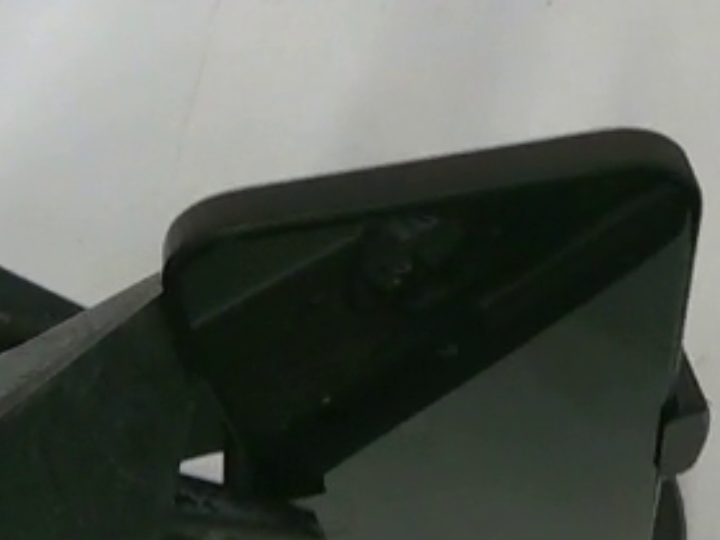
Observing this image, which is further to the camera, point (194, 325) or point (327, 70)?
point (327, 70)

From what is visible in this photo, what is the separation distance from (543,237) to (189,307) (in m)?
0.05

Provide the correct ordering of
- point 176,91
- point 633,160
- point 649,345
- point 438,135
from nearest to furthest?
point 633,160 < point 649,345 < point 438,135 < point 176,91

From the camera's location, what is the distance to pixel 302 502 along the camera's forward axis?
177mm

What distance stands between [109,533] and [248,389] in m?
0.04

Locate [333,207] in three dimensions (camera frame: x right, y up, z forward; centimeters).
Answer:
(-0.3, 0.8, 13.1)

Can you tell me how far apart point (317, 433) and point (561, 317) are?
0.04 metres

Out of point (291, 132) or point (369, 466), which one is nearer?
point (369, 466)

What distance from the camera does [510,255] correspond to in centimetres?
13.8

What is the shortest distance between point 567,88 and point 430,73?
0.06 meters

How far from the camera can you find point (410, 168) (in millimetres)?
134

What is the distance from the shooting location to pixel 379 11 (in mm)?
459

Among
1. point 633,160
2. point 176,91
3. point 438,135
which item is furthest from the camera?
point 176,91

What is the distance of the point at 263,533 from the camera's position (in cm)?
17.3

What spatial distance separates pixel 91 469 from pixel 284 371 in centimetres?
3.9

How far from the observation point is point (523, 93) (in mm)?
429

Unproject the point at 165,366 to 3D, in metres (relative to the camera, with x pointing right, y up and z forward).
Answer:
(-0.025, -0.012, 0.140)

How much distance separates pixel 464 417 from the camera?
166 mm

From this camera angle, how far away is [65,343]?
4.70 inches

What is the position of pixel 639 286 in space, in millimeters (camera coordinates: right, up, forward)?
(41, -2, 144)

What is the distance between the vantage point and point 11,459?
10.0 cm

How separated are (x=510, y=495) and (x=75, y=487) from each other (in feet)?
0.30
